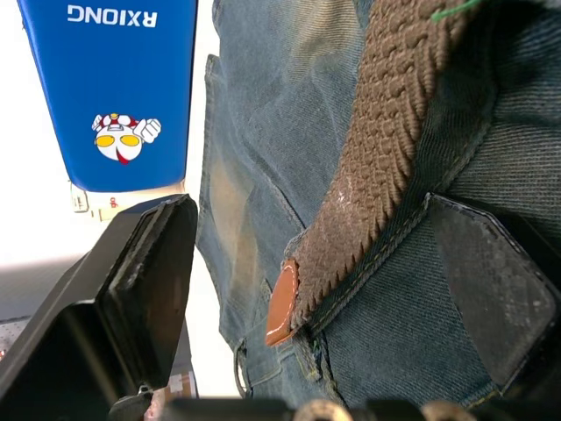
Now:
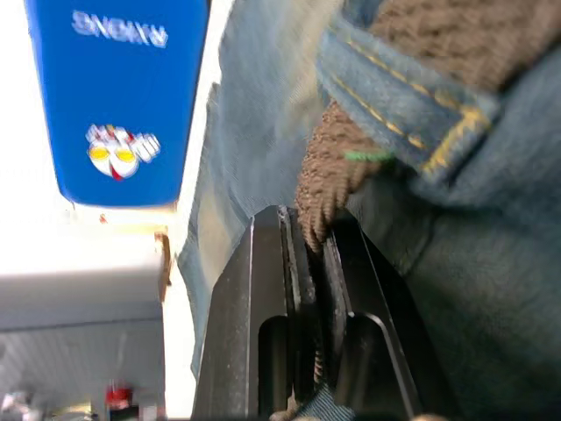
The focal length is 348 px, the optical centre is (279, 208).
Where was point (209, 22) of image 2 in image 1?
[199, 0]
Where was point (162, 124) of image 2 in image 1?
[162, 107]
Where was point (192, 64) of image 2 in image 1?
[186, 44]
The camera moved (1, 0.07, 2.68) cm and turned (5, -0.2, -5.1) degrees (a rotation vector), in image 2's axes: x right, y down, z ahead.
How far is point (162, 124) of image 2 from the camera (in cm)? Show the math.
In image 1: (162, 107)
Lens distortion: small
Without the rotation = (162, 107) rotated by (-5, 0.2, 5.1) degrees = (174, 130)
Disparity in x = 174 - 162 = 12 px
Pixels from centre = 174 - 279 = -105 px
Depth = (focal length * move right - pixels from centre * move ahead) / disparity = (348 * 1 - (-105) * 2.68) / 12 = (348 - (-281.4)) / 12 = 629.4 / 12 = 52.4 cm
